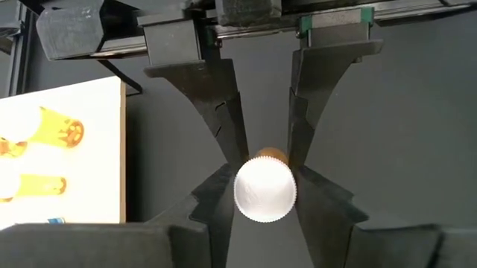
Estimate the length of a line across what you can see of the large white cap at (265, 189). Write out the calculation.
Physical size ~ 2.8 cm
Edge pixels: (265, 156), (265, 222)
Apparent size = 222 - 156 = 66 px
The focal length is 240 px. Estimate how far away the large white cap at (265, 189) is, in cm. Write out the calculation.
Depth = focal length * physical size / apparent size = 240 * 2.8 / 66 = 10.2 cm
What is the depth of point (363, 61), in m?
0.313
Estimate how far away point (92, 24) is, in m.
0.095
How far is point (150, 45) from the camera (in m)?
0.100
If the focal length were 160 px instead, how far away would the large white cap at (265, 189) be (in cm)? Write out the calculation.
Depth = focal length * physical size / apparent size = 160 * 2.8 / 66 = 6.8 cm
